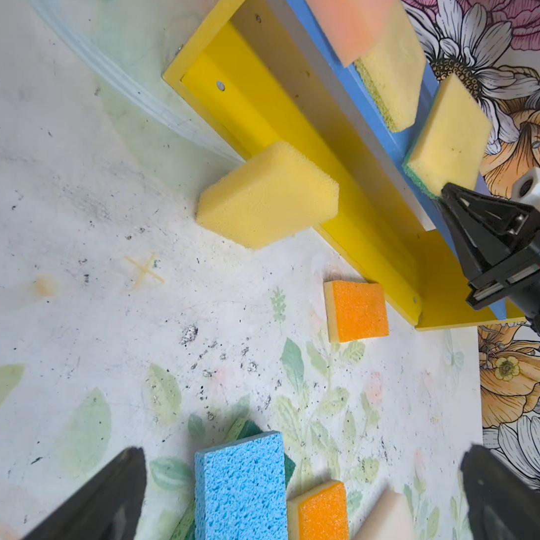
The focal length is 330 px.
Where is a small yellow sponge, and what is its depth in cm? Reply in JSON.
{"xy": [276, 196], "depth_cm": 24.9}
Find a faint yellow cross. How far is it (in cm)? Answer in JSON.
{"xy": [151, 260], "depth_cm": 26.2}
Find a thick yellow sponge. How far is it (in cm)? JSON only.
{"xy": [445, 159], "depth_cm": 30.8}
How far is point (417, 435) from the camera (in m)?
0.52
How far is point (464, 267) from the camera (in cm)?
30.8
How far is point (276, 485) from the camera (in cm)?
27.1
